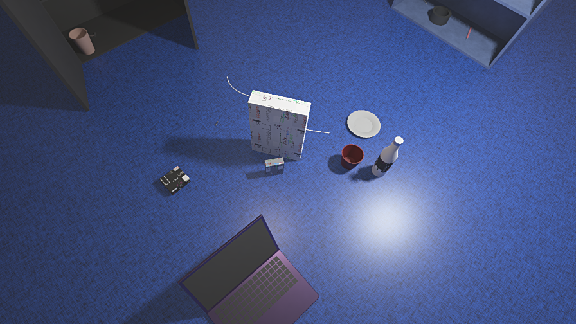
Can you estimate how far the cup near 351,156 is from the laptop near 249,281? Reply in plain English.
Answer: My estimate is 63.6 centimeters.
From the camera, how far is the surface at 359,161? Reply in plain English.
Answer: Looks like 127.9 centimeters.
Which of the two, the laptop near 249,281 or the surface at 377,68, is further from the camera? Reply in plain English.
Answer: The surface at 377,68 is further.
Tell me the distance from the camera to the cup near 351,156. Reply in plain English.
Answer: Maybe 132.1 centimeters.
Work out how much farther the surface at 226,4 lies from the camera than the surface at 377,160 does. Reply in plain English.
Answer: It's 53.0 centimeters deeper.
